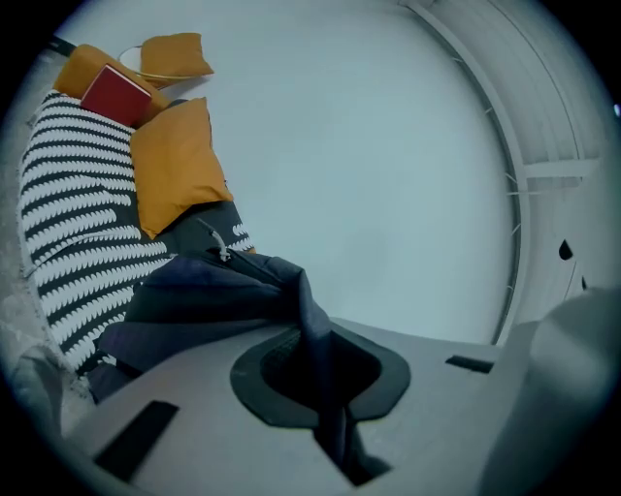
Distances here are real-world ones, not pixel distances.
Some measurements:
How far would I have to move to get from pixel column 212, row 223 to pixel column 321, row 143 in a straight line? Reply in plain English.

My estimate is 592 millimetres.

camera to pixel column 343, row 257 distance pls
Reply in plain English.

I'd estimate 695 millimetres.

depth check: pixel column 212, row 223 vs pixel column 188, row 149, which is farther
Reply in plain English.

Pixel column 212, row 223, I'd say.

